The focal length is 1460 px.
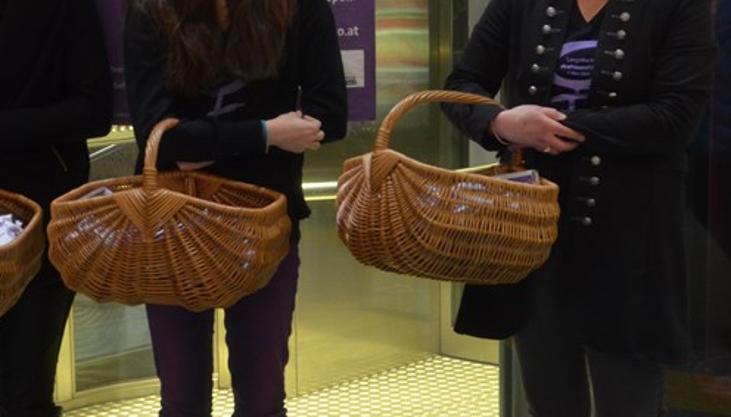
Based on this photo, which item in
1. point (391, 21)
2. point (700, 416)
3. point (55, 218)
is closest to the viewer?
point (55, 218)

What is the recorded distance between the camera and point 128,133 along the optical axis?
3384 mm

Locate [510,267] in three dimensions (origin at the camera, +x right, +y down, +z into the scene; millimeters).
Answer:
(252, 102, 2537)

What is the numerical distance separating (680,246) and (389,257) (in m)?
0.60

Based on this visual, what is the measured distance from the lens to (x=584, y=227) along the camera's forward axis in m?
2.72

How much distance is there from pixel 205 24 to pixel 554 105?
2.22ft

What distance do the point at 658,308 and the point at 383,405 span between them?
113 cm

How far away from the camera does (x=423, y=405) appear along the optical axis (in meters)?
3.69

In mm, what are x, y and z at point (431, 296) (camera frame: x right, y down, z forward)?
(169, 228, 3763)

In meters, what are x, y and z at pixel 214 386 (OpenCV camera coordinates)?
(-0.36, 0.43, 3.50)

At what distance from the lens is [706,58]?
106 inches

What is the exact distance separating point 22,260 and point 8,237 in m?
0.05

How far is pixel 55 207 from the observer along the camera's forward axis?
8.38 feet

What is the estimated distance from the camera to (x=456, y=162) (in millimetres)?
3541

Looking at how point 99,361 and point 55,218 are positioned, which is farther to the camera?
point 99,361

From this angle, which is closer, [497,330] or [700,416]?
[497,330]

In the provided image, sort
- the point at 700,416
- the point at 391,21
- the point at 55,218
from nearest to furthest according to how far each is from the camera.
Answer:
1. the point at 55,218
2. the point at 391,21
3. the point at 700,416

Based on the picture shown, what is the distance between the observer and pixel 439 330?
12.4 feet

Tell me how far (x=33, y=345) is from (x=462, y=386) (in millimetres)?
1225

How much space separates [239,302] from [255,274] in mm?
305

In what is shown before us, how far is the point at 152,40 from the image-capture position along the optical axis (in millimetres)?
2755

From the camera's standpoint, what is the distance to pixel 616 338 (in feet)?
8.91

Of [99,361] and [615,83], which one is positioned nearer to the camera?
[615,83]
